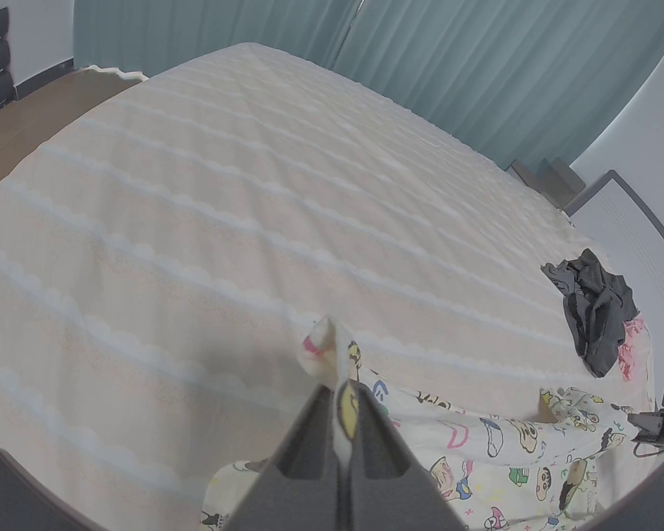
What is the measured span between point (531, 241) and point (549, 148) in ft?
4.086

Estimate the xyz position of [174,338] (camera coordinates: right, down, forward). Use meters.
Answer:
(-0.124, 0.058, 0.176)

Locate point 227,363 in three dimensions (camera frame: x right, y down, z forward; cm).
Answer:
(-8.2, 7.7, 18.3)

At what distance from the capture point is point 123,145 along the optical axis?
0.254 metres

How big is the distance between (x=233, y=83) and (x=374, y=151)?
1.159 feet

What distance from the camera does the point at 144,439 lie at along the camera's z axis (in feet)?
0.418

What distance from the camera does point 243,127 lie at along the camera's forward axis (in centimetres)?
36.6

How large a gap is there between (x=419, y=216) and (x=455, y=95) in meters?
1.151

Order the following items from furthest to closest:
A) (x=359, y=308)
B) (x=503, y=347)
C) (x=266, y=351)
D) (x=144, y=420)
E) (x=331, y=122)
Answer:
(x=331, y=122)
(x=503, y=347)
(x=359, y=308)
(x=266, y=351)
(x=144, y=420)

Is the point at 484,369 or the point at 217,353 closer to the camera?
the point at 217,353

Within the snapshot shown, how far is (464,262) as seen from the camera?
0.395 metres

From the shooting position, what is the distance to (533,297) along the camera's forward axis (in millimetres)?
436

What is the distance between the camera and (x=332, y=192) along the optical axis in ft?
1.160

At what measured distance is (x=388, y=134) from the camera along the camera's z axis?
597mm

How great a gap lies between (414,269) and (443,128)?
4.249 feet

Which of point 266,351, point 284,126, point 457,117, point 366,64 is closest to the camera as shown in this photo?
point 266,351

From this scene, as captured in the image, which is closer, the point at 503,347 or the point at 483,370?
the point at 483,370

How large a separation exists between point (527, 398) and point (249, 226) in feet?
1.439

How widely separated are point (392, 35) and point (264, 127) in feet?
3.394

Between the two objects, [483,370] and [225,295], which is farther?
[483,370]

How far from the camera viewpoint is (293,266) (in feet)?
0.844

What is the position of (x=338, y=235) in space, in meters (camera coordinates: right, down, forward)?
(0.007, -0.038, 0.310)

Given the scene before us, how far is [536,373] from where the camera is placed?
312 mm
